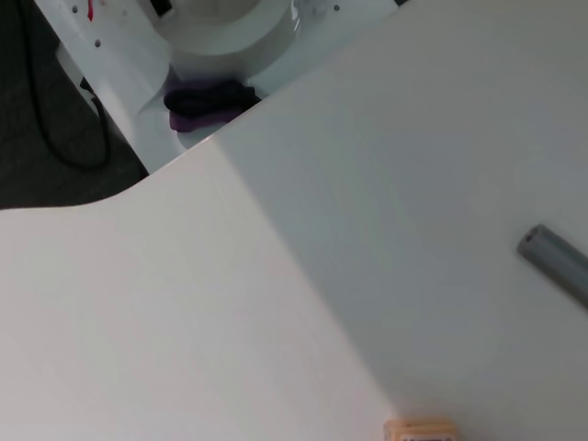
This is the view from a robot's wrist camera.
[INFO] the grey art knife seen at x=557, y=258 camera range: 194 millimetres
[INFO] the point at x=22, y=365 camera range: 195 millimetres
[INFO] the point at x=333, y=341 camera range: 195 millimetres
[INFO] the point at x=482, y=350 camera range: 195 millimetres
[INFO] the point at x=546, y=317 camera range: 196 millimetres
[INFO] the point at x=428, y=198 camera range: 202 millimetres
